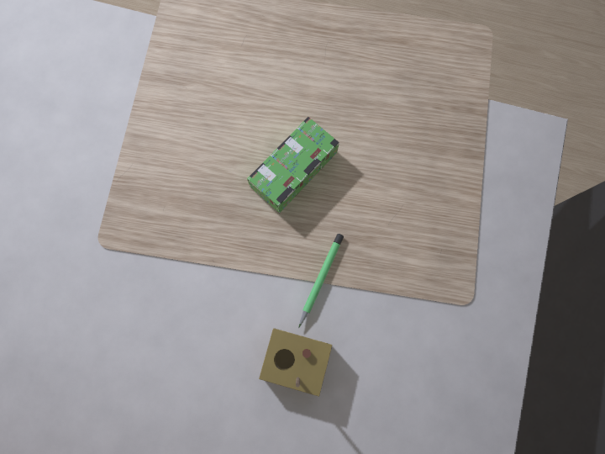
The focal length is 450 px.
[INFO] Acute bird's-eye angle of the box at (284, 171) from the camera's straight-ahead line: 41 deg
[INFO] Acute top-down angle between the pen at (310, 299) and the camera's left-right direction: 65 deg
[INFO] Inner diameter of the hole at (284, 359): 24 millimetres
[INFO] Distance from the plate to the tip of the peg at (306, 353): 7 millimetres
